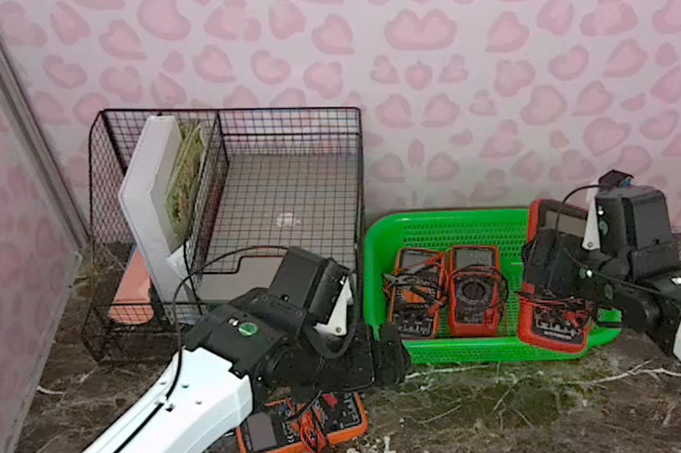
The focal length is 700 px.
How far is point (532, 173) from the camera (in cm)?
118.0
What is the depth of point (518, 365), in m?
1.057
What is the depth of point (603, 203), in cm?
67.8
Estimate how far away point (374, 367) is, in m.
0.710
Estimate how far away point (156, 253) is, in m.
0.994
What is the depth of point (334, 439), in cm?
94.7
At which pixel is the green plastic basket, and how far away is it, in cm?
(384, 232), 114.0 cm
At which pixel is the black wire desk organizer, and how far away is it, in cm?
(187, 211), 100.0 cm
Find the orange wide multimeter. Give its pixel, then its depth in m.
(283, 430), 0.945 m
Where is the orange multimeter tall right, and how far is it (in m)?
(417, 281), 1.098 m
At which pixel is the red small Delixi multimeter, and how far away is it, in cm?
(478, 288), 108.1 cm
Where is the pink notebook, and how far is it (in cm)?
(135, 305), 105.2 cm
